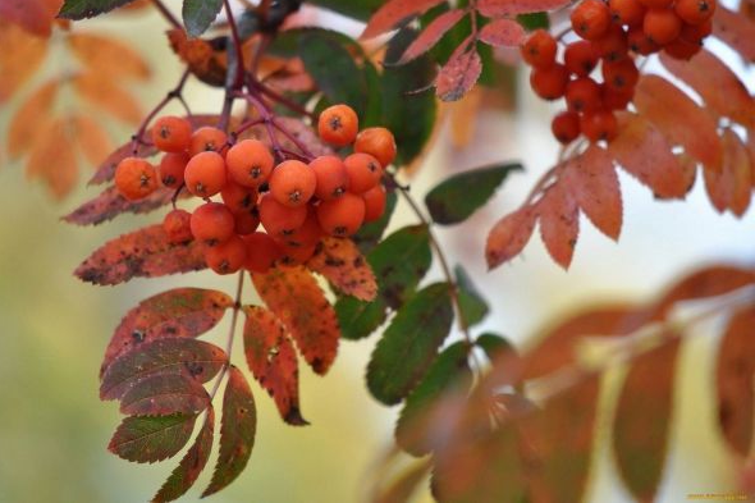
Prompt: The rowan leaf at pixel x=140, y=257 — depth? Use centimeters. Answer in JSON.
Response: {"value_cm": 35.6}

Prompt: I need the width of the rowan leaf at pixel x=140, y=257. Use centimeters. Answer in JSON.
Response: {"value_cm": 1.0}

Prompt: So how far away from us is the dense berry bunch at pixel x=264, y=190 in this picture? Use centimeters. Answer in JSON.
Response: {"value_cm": 33.2}

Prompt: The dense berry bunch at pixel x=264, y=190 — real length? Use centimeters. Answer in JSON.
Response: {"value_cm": 5.5}

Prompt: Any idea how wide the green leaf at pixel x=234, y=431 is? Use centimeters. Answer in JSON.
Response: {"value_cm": 0.8}

